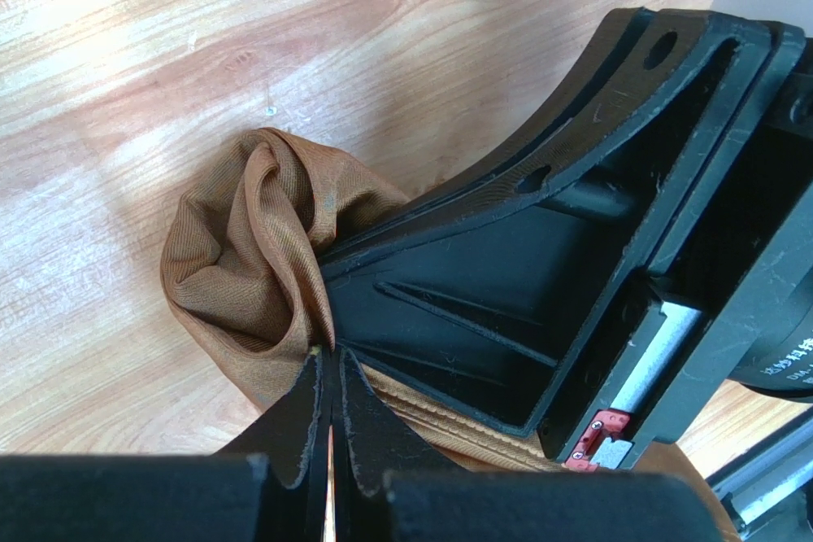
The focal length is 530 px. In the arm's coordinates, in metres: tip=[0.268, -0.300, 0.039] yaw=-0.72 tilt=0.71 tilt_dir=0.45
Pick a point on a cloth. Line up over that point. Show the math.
Cloth: at (285, 194)
Where the gripper would land: (304, 332)
Offset right in the image ~ -0.012 m
Offset up in the image ~ 0.047 m
Image right, in the arm's axes = (cos(yaw), sin(yaw)) = (cos(-0.72), sin(-0.72)) = (0.752, -0.659)
Image up, in the arm's axes = (-sin(yaw), cos(yaw)) = (0.659, 0.752)
Move = offset right * image right + offset up * image up = -0.012 * (0.752, -0.659) + 0.047 * (0.659, 0.752) = (0.022, 0.043) m
Goal = tip + move = (0.268, -0.300) + (0.022, 0.043) = (0.290, -0.257) m
Length of the move = sqrt(0.022**2 + 0.043**2) = 0.048 m
Lined up before moving (within 0.02 m)? 0.048 >= 0.02, so no
